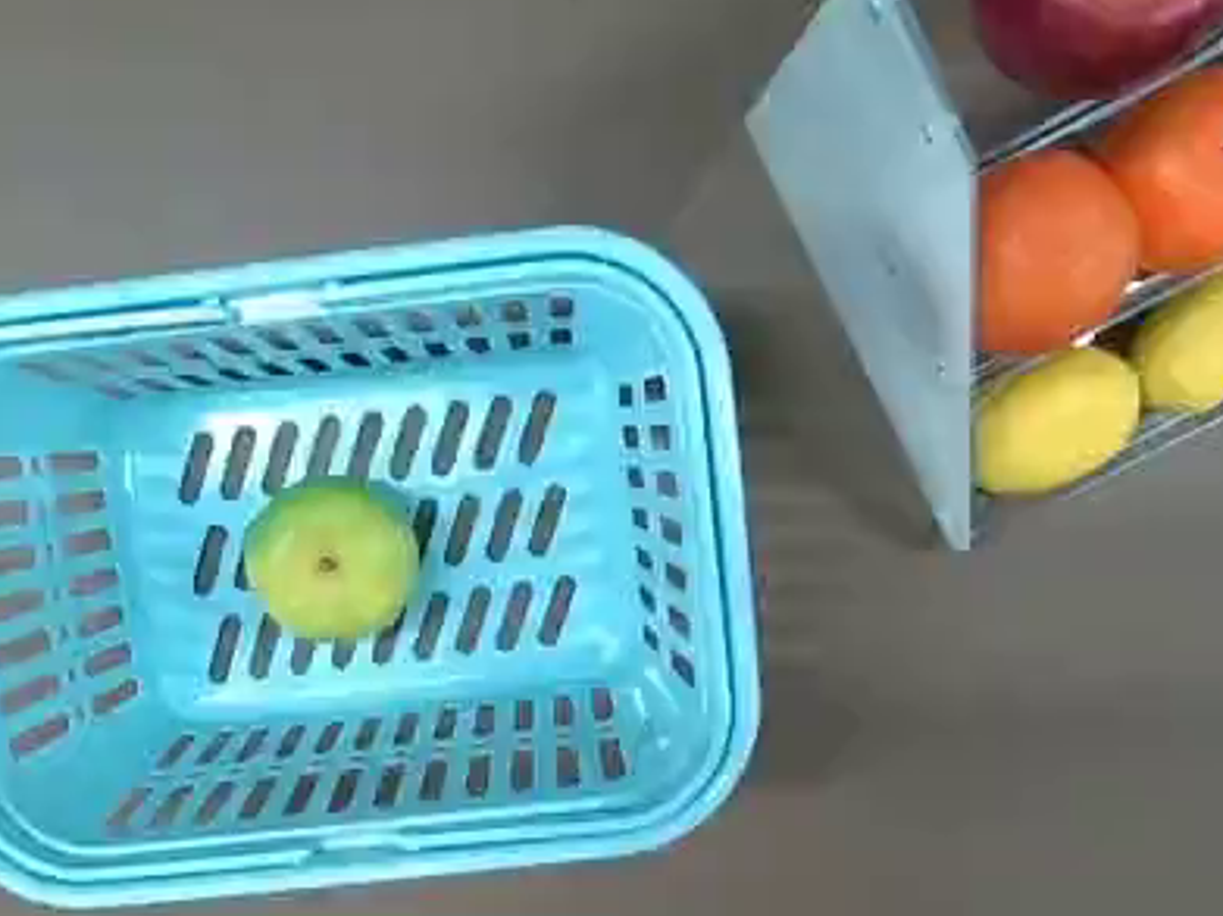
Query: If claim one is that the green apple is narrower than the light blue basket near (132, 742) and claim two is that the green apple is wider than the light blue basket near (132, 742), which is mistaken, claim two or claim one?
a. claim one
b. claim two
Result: b
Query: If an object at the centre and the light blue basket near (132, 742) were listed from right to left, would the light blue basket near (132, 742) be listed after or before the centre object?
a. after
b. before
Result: a
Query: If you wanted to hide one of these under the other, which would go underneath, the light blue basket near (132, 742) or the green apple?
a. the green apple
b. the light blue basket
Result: a
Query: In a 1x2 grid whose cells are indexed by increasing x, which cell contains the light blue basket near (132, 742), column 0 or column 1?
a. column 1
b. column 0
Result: b
